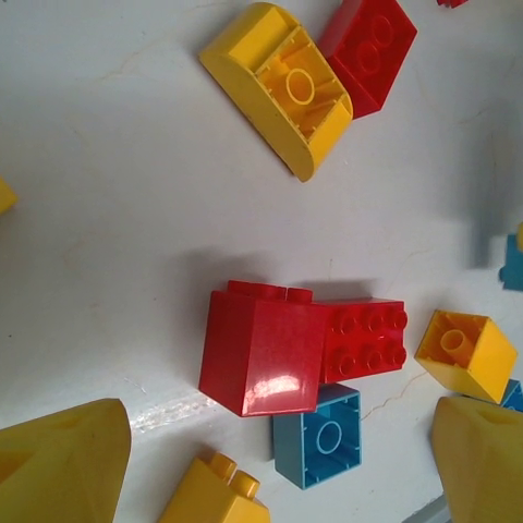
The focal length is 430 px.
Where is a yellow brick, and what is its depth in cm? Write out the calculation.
Location: (264, 60)
Edges: (232, 21), (334, 144)
Apparent size = sqrt((334 - 232)^2 + (144 - 21)^2) = 160 px
Physical size ≈ 5.9 cm
Distance from the camera = focal length * physical size / apparent size = 430 * 5.9 / 160 = 15.9 cm
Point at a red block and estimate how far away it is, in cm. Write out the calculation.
Location: (367, 37)
Edges: (323, 34), (398, 70)
Apparent size = sqrt((398 - 323)^2 + (70 - 34)^2) = 83 px
Physical size ≈ 3.6 cm
Distance from the camera = focal length * physical size / apparent size = 430 * 3.6 / 83 = 18.7 cm
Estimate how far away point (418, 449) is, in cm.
23.7
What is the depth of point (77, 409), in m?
0.086
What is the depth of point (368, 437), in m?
0.214
